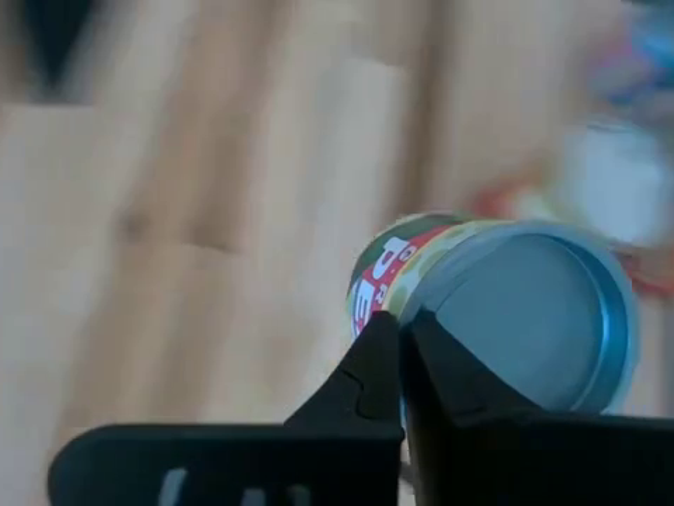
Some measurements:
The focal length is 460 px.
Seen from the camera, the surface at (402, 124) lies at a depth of 0.378 m.
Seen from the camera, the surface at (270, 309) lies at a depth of 0.321 m.
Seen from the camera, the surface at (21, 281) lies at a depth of 0.286 m.
